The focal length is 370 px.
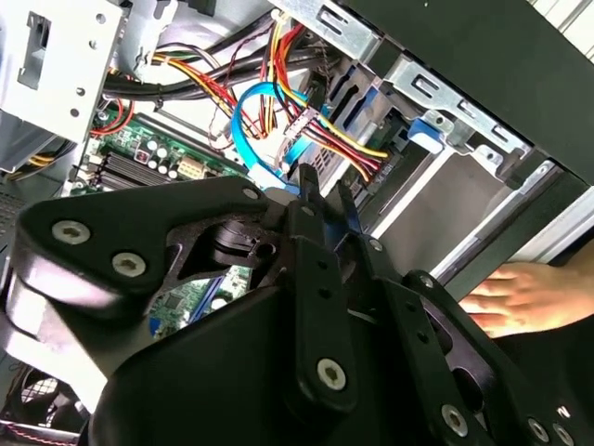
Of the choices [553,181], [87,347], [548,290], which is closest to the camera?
[87,347]

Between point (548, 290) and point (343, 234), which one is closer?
point (343, 234)

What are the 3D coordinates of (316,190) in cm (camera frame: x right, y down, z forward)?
(0.8, -1.2, 14.4)

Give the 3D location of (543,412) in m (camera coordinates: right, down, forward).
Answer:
(0.058, 0.045, 0.085)

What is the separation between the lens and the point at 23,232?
6.4 centimetres

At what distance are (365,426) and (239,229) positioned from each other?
61 mm

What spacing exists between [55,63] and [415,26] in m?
0.137

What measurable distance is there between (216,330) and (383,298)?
4.6 cm

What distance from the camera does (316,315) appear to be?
7.6 cm

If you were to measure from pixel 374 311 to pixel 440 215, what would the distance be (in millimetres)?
183

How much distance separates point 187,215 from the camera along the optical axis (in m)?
0.089

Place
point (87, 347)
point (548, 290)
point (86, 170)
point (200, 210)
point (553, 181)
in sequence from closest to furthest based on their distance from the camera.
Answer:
point (87, 347) → point (200, 210) → point (553, 181) → point (86, 170) → point (548, 290)

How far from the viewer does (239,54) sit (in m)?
0.283

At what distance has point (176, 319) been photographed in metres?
0.435

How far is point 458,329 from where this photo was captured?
0.105 meters

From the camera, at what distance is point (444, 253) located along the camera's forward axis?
21.7 centimetres

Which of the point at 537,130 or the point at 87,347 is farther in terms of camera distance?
the point at 537,130

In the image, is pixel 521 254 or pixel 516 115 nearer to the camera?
pixel 516 115

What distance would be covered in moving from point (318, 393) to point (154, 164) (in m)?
0.290

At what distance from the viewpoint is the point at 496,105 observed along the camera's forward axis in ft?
0.502

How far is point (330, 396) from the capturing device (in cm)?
6.1

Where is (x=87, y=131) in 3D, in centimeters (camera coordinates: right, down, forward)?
(-9.0, -3.9, 15.8)

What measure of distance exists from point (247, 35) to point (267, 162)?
0.343 ft
